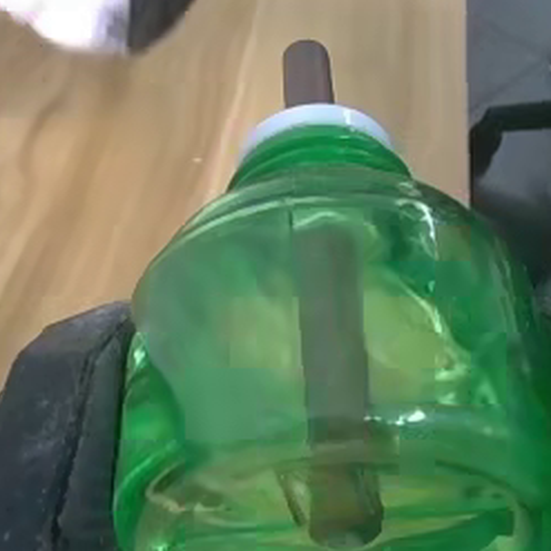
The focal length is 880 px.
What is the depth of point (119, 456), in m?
0.08
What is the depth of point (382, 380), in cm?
7.2
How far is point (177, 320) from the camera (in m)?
0.08
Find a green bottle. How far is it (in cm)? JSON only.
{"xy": [349, 445], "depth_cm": 6.9}
